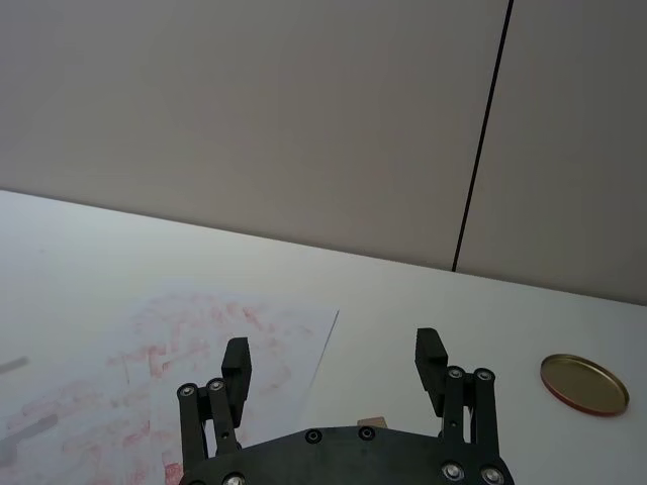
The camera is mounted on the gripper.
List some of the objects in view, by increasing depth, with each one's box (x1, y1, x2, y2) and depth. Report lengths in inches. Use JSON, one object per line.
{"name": "white paper sheet", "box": [0, 288, 337, 485], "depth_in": 11.6}
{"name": "gold jar lid", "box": [541, 354, 629, 416], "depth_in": 13.4}

